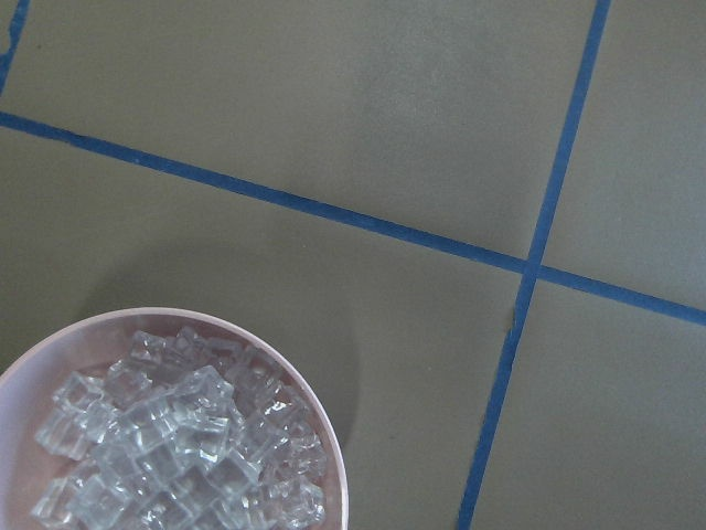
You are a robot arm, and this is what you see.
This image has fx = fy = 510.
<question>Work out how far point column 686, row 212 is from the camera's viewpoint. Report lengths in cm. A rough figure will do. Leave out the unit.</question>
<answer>36</answer>
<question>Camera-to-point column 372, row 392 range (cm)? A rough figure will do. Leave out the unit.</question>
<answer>35</answer>
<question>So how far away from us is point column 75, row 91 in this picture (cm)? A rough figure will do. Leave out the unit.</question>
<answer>37</answer>
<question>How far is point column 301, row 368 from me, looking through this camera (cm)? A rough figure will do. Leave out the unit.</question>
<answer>35</answer>
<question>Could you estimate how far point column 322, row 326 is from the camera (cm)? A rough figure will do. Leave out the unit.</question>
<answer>36</answer>
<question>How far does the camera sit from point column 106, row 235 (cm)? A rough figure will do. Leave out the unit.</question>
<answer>36</answer>
